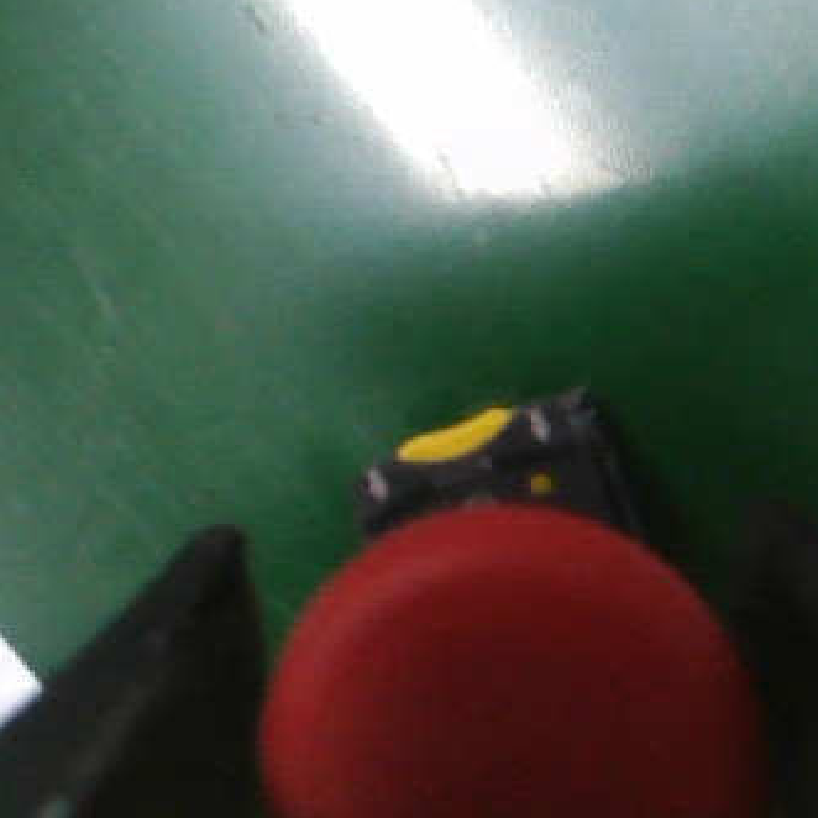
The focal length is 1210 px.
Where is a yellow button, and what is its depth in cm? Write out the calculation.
Pixel: (468, 436)
Opposite edges: (404, 459), (511, 419)
Apparent size = √((511 - 404)² + (459 - 419)²) = 114 px
Real size ≈ 1.4 cm
Distance = focal length · real size / apparent size = 1210 · 1.4 / 114 = 14.9 cm
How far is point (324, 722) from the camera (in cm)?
9.0
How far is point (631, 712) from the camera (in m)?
0.09
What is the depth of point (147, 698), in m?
0.08
